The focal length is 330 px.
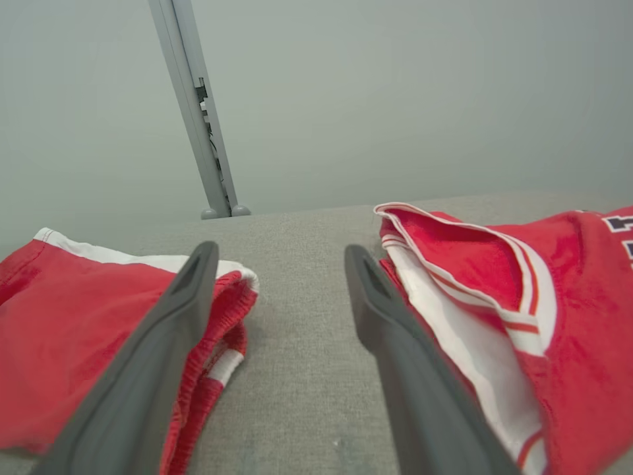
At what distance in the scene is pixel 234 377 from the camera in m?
0.195

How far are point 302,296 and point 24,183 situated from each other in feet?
2.535

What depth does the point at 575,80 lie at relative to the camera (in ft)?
1.867

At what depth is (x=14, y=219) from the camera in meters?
0.697

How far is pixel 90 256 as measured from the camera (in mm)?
300

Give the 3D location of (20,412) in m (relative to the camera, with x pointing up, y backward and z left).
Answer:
(-0.107, -0.175, 0.179)

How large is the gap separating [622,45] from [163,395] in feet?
2.589

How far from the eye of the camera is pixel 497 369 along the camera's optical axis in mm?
171

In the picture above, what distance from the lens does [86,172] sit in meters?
0.640

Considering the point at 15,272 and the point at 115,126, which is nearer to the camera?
the point at 15,272

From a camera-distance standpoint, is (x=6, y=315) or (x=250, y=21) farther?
(x=250, y=21)

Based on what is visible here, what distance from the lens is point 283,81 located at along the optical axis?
56.0cm

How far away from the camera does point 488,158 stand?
64.2 cm

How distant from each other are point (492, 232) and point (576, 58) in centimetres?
52.4

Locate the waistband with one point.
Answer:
(233, 297)

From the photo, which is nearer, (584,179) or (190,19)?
(190,19)

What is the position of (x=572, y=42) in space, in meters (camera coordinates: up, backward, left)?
(0.314, -0.538, -0.411)
